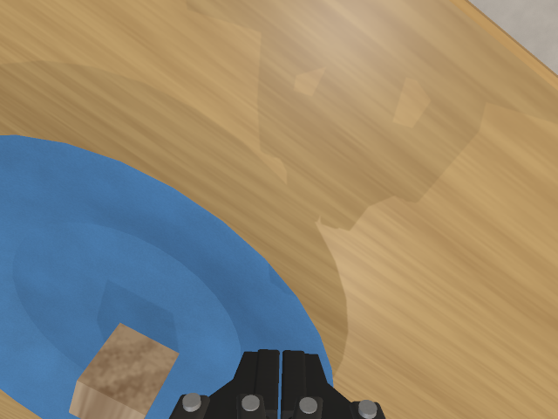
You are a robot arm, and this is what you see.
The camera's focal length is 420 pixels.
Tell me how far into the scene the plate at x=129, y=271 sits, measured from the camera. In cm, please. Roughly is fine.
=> The plate at x=129, y=271 sits about 18 centimeters away.
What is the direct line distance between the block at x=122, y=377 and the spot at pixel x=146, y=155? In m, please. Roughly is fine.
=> It's about 0.10 meters.
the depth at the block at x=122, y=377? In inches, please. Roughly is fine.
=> It's about 7 inches away.
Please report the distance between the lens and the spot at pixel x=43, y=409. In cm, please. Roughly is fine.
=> 25 centimeters or so.
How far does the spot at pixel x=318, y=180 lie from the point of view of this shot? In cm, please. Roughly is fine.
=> Roughly 14 centimeters.
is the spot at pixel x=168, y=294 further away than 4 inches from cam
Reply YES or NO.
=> YES
